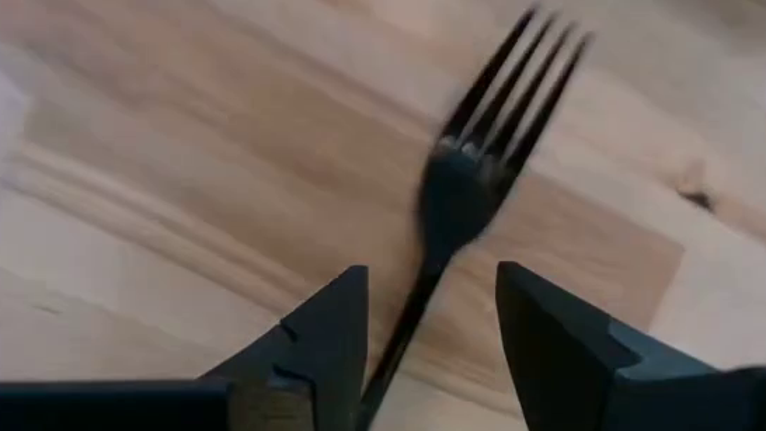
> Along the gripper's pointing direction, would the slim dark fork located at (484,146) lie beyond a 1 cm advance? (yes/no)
yes
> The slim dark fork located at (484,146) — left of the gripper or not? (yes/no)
no
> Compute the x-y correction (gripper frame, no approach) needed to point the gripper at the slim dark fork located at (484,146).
right: 1.4 cm and up: 2.8 cm
